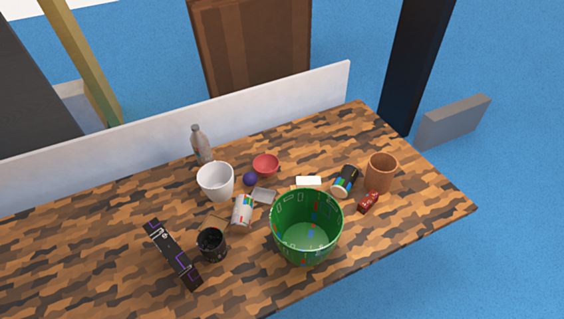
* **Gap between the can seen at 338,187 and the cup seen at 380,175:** 2.4 centimetres
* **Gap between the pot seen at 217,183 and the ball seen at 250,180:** 3.7 centimetres
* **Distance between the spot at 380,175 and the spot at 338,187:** 14.7 centimetres
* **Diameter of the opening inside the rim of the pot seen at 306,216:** 20.6 centimetres
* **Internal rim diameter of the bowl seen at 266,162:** 9.6 centimetres
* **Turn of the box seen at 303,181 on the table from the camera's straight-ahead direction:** 88 deg
